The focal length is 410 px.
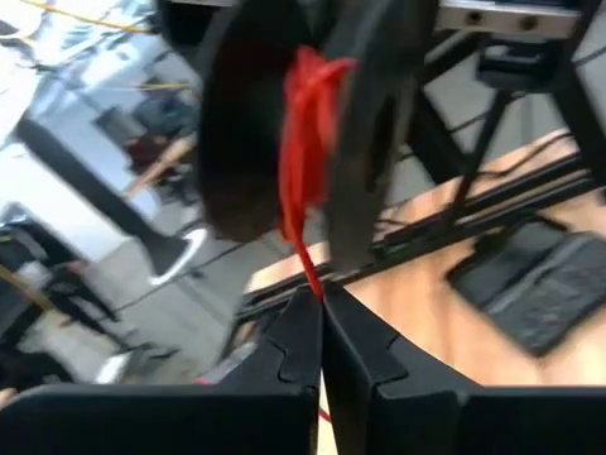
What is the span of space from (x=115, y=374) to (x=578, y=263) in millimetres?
3136

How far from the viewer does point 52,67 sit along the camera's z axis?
3.708 m

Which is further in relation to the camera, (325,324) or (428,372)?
(325,324)

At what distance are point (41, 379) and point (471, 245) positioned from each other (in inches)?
118.96

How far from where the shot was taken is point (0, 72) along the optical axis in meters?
3.506

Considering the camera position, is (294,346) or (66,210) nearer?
(294,346)

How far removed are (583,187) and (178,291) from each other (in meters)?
3.726

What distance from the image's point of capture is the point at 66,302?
280.8 cm

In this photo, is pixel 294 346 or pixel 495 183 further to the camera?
pixel 495 183

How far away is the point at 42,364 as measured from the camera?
8.938ft

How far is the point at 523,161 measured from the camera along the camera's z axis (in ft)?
2.308

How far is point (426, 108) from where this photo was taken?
1.114 meters

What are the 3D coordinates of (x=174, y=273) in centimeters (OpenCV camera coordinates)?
(-65.8, 23.6, 206.5)

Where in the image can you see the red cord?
[306, 151]

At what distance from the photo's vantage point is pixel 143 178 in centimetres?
315.1

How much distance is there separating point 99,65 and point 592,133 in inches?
170.82

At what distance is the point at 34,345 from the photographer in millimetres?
2781

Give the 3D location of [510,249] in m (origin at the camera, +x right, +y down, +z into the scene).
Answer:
(0.290, 0.031, 0.582)
